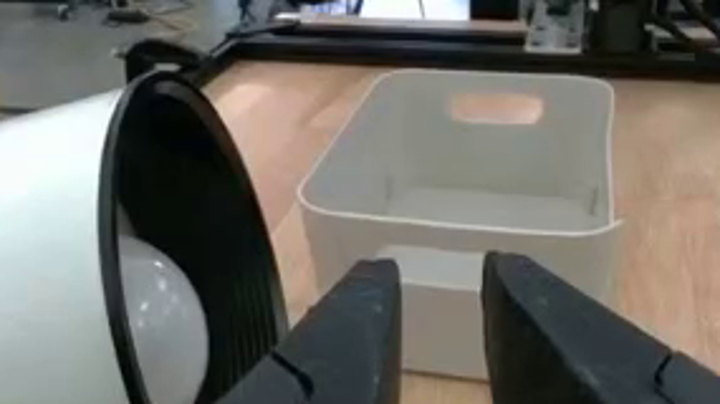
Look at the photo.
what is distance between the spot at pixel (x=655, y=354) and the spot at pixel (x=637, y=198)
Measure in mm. 452
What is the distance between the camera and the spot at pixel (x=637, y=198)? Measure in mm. 504
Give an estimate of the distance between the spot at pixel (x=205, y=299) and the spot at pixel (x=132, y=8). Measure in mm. 3902
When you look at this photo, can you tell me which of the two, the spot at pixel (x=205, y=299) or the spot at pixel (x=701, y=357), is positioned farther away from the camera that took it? spot at pixel (x=701, y=357)
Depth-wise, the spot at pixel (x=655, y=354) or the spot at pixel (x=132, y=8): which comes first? spot at pixel (x=655, y=354)
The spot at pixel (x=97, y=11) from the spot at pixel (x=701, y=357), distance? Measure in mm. 3994
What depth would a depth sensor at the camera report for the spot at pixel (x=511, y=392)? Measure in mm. 94
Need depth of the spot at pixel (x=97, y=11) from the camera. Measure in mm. 3954
